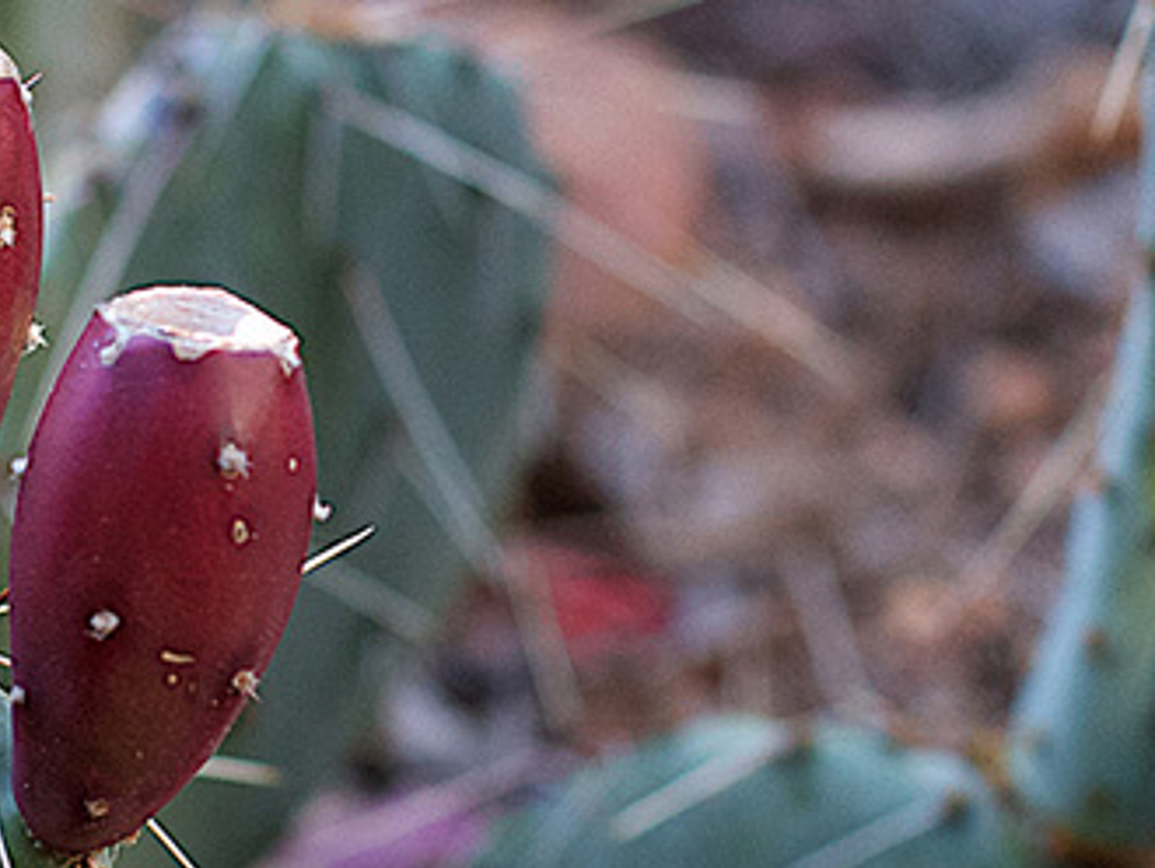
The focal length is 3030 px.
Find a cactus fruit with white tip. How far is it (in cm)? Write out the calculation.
Pixel: (152, 554)
Edges: (82, 848), (215, 288)
Apparent size = √((215 - 82)² + (848 - 288)²) = 576 px
Real size ≈ 6.0 cm
Distance = focal length × real size / apparent size = 3030 × 6.0 / 576 = 31.6 cm
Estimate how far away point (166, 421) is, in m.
0.310
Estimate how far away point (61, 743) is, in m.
0.331
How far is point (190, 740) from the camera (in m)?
0.331
